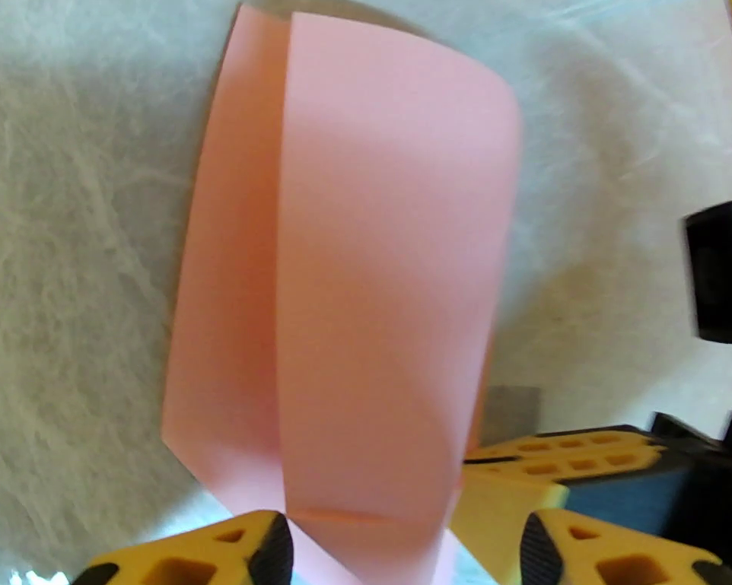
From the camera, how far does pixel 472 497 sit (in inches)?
5.08

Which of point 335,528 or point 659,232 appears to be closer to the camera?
point 335,528

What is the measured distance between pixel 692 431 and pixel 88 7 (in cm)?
21.1

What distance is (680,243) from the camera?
25.3 cm

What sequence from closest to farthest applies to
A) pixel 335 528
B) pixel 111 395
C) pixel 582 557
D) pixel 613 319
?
pixel 582 557, pixel 111 395, pixel 335 528, pixel 613 319

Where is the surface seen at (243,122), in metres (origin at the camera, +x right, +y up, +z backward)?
(-0.027, 0.037, -0.105)

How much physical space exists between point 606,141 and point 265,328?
0.545 feet

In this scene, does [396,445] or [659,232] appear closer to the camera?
[396,445]

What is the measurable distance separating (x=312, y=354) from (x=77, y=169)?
0.06 meters

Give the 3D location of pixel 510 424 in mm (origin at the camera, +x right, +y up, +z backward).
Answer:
(49, -45, -165)

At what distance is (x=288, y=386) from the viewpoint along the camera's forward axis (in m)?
0.11

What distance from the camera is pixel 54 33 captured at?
7.7cm

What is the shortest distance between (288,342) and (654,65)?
25.5cm

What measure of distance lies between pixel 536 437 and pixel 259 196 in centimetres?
11.5

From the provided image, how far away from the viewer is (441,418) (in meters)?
0.12

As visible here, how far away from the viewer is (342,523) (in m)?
0.11

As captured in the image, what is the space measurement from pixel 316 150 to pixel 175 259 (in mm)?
40

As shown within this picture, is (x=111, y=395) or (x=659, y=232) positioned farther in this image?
(x=659, y=232)

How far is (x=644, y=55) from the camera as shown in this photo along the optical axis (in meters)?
0.22

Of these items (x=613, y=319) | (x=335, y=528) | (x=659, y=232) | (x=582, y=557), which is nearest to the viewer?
(x=582, y=557)

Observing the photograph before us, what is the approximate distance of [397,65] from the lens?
12.1cm

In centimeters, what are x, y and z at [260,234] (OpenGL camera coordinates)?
(-2.3, 1.2, -11.0)

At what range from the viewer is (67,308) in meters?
0.09
